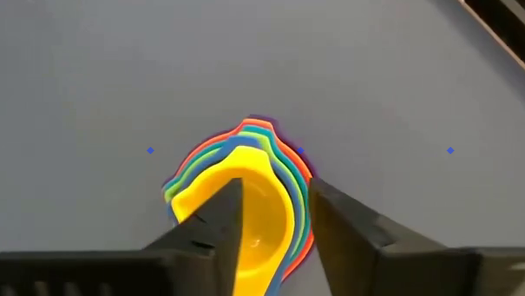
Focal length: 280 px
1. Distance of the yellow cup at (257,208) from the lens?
15.2cm.
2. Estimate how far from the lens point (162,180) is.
23.2cm.
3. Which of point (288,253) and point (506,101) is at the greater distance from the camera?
Point (506,101).
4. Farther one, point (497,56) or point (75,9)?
Point (75,9).
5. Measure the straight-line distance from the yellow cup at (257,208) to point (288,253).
2.9cm.
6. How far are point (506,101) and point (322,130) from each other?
13.6cm.
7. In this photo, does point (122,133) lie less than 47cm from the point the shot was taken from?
Yes.
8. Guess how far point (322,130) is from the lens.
22.5cm.
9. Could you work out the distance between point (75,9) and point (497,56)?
36.9cm.
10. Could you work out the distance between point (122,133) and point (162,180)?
5.7cm.
